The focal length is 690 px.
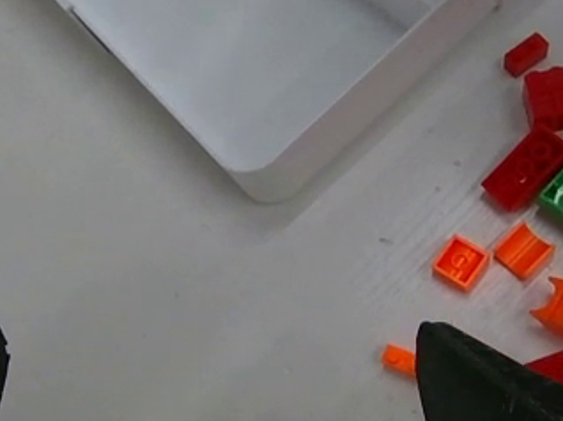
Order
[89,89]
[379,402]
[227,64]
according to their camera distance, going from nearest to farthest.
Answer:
[379,402] → [227,64] → [89,89]

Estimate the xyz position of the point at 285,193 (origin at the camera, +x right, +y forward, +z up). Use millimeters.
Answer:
(1, 300, 7)

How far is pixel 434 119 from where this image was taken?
0.300m

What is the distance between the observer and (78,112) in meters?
0.353

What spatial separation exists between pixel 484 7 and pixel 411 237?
3.97 inches

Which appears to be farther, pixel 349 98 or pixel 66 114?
pixel 66 114

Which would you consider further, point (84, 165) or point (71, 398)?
point (84, 165)

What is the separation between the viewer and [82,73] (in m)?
0.361

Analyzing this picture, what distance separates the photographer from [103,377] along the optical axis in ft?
0.977

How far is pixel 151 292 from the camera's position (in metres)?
0.306

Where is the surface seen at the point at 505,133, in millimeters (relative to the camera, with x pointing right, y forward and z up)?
(90, 290, 31)

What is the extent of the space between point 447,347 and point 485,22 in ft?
0.709

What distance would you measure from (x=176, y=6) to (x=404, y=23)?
11.6 centimetres

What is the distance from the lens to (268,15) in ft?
1.106

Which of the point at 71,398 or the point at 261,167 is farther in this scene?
the point at 71,398

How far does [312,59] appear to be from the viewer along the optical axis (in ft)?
1.057

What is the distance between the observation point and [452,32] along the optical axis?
296 mm

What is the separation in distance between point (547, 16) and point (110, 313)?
0.228m

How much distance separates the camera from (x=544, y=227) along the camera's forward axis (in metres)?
0.272

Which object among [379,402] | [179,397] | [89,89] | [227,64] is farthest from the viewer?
[89,89]

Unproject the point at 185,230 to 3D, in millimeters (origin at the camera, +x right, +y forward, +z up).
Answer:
(-44, 313, -9)

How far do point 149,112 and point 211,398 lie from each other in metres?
0.144

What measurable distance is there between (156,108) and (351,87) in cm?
11.0
